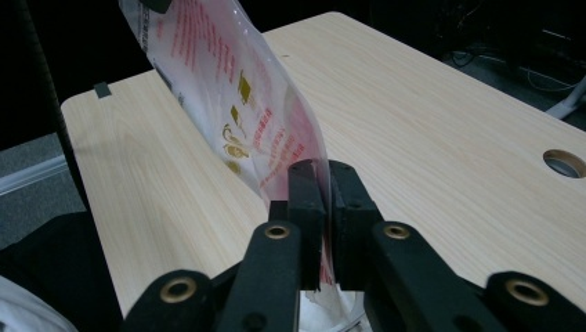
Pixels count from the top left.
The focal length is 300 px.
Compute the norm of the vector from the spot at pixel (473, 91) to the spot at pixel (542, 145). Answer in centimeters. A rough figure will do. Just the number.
13
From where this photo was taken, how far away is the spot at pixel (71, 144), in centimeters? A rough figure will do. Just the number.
43
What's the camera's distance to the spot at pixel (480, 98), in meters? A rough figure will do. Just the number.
0.47
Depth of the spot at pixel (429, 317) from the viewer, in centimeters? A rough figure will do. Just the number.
5
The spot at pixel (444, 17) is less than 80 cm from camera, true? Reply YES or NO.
NO.
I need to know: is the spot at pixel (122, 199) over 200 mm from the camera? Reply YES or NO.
YES.
